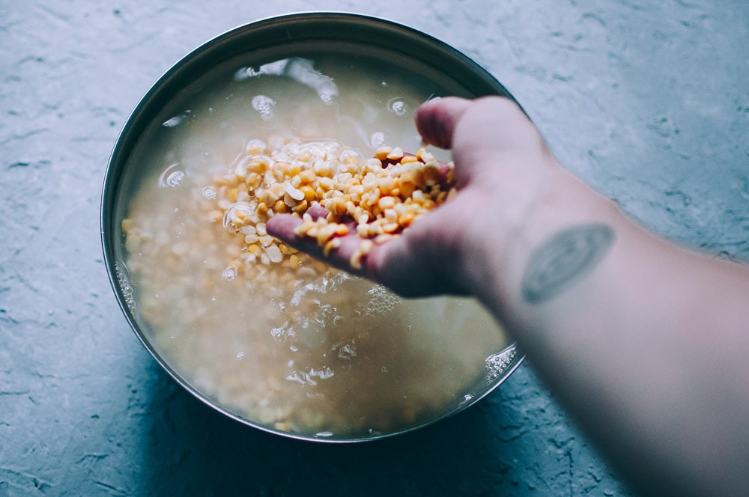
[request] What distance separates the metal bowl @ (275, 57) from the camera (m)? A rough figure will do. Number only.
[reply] 0.55
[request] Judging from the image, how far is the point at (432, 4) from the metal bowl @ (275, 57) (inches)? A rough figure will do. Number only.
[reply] 5
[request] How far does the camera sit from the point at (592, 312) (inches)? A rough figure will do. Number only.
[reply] 16
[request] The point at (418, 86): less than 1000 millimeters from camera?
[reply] yes
